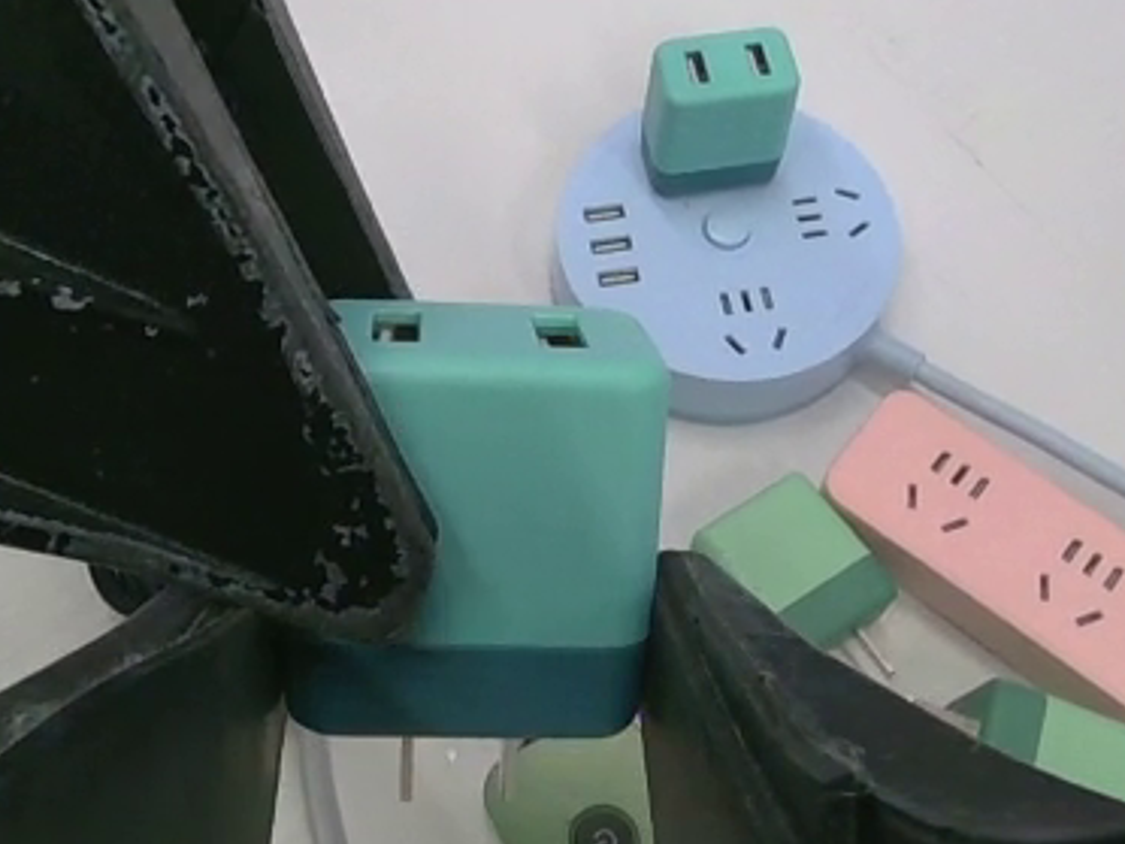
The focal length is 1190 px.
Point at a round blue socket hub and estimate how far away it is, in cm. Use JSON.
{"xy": [757, 288], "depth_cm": 36.1}
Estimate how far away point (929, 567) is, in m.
0.326
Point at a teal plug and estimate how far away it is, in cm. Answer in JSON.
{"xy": [718, 113], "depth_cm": 34.2}
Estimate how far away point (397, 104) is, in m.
0.433
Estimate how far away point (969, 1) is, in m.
0.443
